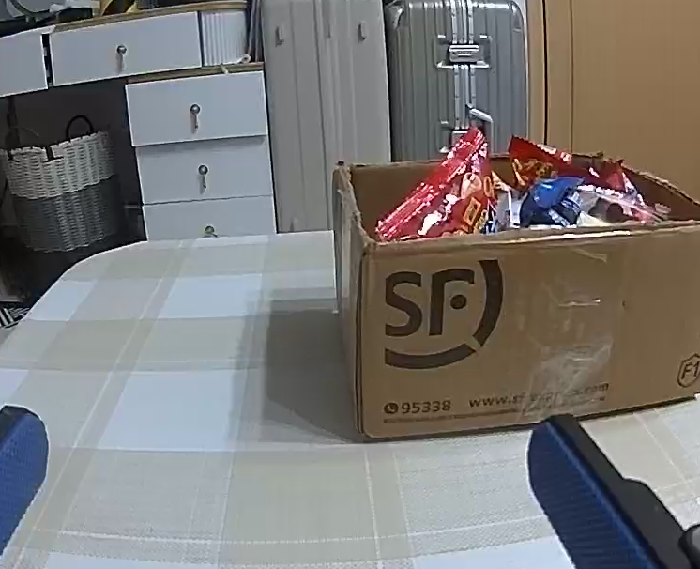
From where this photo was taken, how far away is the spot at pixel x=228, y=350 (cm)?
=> roughly 40 centimetres
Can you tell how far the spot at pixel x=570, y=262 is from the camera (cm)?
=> roughly 27 centimetres
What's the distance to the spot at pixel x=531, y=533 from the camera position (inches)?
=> roughly 9 inches
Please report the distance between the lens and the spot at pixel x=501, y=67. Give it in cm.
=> roughly 141 centimetres
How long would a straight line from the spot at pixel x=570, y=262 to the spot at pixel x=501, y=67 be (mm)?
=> roughly 1296 millimetres
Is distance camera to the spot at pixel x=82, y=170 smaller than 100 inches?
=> yes
